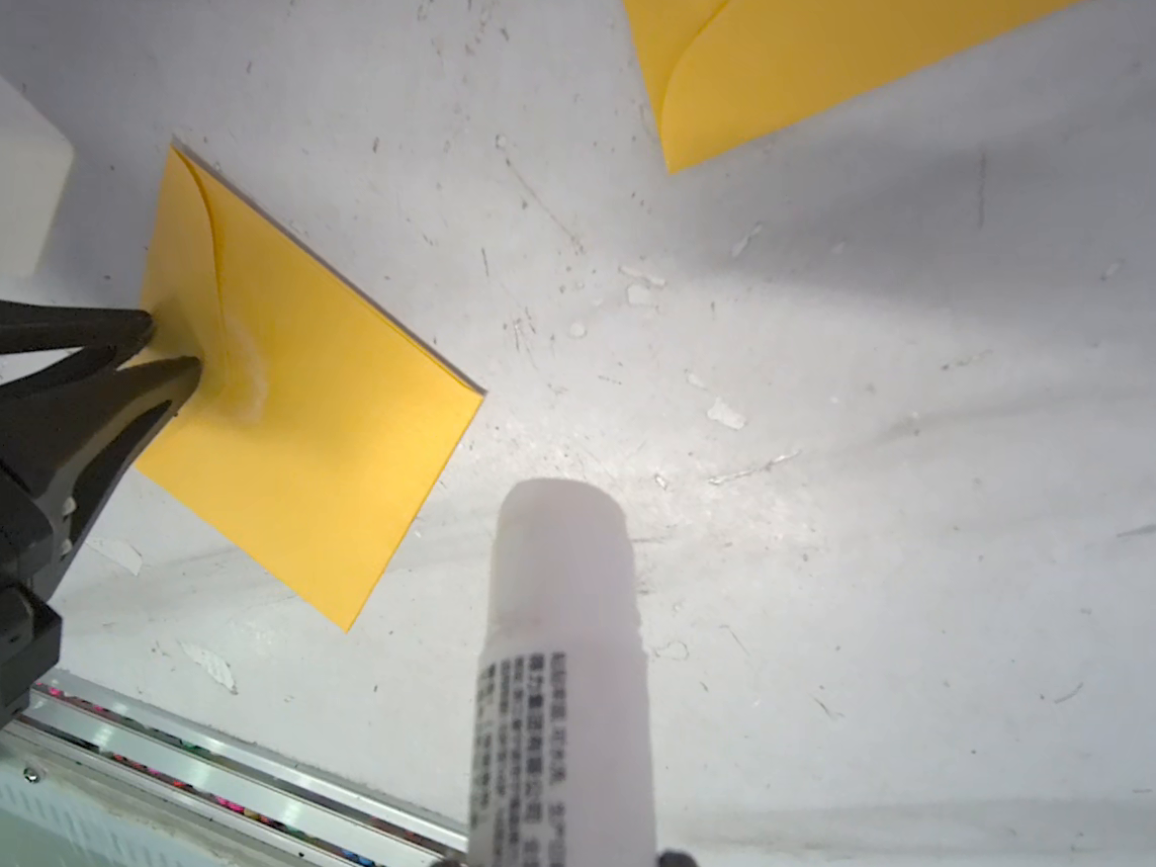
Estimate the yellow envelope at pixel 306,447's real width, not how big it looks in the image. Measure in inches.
4.3

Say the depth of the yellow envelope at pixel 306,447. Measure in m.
0.222

